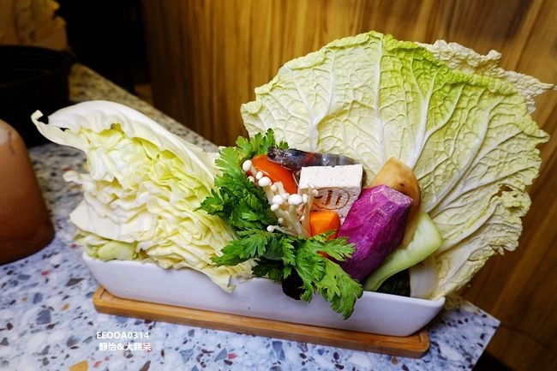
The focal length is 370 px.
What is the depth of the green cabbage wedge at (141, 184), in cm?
31.4
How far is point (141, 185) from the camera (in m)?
0.265
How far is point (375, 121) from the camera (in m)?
0.282
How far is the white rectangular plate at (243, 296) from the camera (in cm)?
33.8
